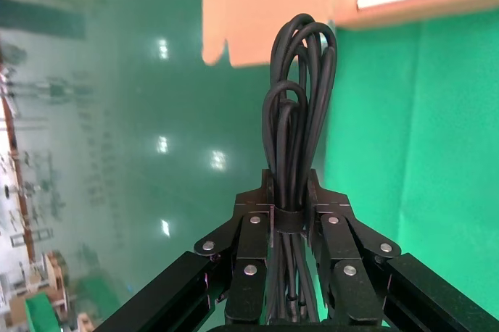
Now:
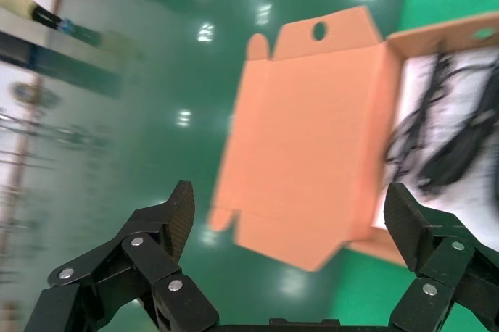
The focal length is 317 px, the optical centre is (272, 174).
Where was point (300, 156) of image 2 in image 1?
out of view
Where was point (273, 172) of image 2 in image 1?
out of view
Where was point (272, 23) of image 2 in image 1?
out of view
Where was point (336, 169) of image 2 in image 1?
out of view
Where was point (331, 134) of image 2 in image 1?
out of view
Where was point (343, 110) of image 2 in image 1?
out of view
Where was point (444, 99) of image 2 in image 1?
out of view
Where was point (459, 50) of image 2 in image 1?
out of view
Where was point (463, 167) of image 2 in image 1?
out of view
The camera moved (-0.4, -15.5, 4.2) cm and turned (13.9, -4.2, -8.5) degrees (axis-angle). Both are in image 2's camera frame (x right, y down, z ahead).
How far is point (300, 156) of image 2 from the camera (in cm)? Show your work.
Match in image 1: out of view, so can't triangulate
Depth by eye ≈ 46.5 cm
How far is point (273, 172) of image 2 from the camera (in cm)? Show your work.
Match in image 1: out of view, so can't triangulate
Depth by eye ≈ 50.2 cm
